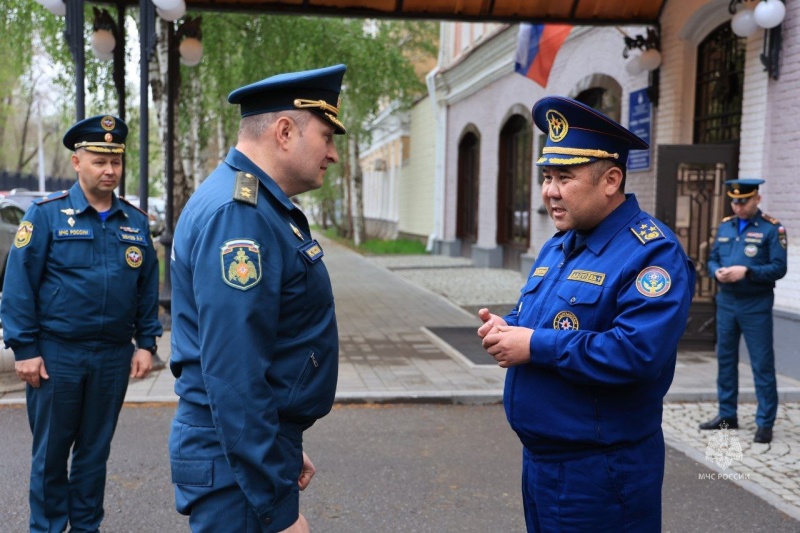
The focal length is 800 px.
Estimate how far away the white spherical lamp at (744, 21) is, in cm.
833.6
